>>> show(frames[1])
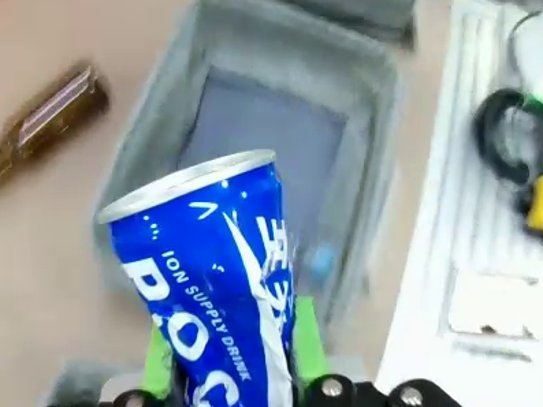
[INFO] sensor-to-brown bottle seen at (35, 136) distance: 47 cm
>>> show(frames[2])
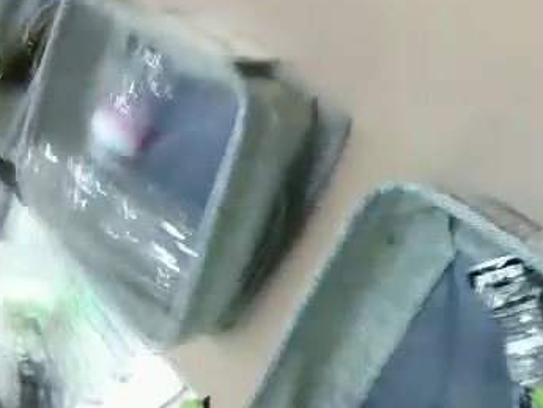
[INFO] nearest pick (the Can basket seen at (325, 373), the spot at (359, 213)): the spot at (359, 213)
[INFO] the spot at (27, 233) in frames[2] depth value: 96 cm
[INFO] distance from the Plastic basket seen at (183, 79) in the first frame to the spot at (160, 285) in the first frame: 37 cm
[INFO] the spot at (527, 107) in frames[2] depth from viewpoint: 35 cm
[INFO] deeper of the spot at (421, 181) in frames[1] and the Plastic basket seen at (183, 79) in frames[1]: the spot at (421, 181) in frames[1]
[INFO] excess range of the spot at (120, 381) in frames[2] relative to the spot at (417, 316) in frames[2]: 34 cm
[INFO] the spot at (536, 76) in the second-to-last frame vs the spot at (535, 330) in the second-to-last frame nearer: the spot at (535, 330) in the second-to-last frame
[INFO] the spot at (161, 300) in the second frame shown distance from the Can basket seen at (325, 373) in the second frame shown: 17 cm
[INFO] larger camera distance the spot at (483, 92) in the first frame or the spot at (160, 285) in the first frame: the spot at (483, 92) in the first frame
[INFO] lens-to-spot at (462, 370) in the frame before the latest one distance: 59 cm
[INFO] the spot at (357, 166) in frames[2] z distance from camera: 43 cm
